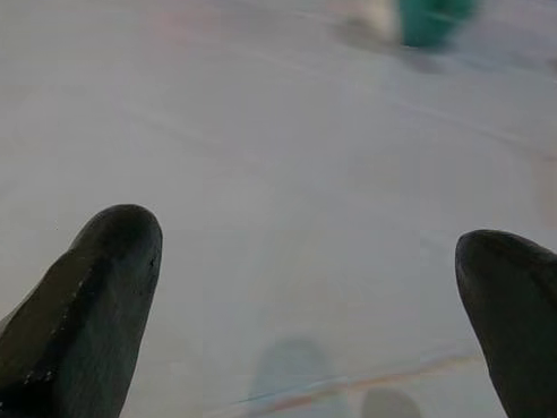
**Question:** Which is at less depth: the spot at pixel column 283, row 145 or the spot at pixel column 507, row 353? Tell me briefly.
**Answer:** The closer one is the spot at pixel column 507, row 353.

**Question:** Is the spot at pixel column 337, row 363 farther from the camera than the spot at pixel column 83, row 129, or is it the other way around? Tell me briefly.
**Answer:** The spot at pixel column 83, row 129 sits farther back.

**Question:** Give me the direct distance from the spot at pixel column 426, row 370 to the spot at pixel column 83, row 129. Tell me briefly.
**Answer:** Straight line: 18.7 centimeters.

